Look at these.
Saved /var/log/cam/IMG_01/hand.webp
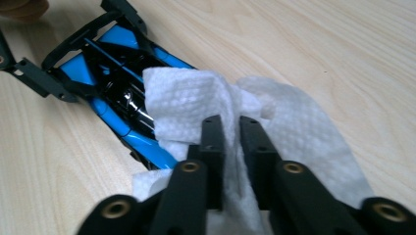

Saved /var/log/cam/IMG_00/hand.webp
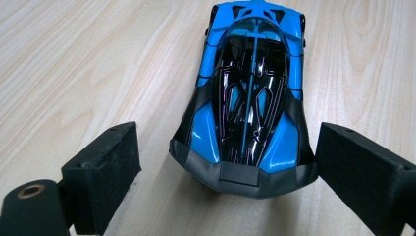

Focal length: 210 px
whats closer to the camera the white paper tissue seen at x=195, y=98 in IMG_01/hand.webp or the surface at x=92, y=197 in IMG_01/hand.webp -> the white paper tissue seen at x=195, y=98 in IMG_01/hand.webp
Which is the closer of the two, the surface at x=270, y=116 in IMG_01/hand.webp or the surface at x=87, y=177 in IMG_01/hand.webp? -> the surface at x=270, y=116 in IMG_01/hand.webp
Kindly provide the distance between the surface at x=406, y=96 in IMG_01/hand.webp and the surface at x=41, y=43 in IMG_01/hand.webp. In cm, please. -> 30.1 centimeters
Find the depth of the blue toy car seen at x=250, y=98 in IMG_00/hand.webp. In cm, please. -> 11.1 centimeters
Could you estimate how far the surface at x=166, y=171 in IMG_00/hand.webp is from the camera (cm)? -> 12.8 centimeters
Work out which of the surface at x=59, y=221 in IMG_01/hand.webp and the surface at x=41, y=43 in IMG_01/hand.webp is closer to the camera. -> the surface at x=59, y=221 in IMG_01/hand.webp
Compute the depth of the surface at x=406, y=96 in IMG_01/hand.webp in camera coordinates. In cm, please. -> 13.6 centimeters
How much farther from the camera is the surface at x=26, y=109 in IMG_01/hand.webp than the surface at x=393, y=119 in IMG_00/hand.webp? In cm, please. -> 3.1 centimeters
